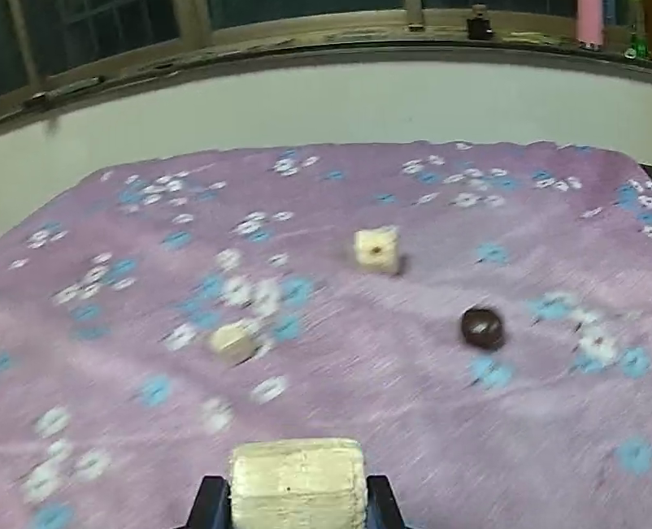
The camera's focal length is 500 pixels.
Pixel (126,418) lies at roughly 25.9 cm from the camera.
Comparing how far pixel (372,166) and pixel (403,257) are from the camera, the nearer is pixel (403,257).
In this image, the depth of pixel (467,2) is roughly 125.5 cm.
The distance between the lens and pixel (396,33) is 120.0 cm.
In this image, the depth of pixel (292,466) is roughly 10.4 cm.
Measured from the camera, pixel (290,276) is 34.0 cm away.
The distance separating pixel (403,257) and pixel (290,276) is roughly 9.7 cm.
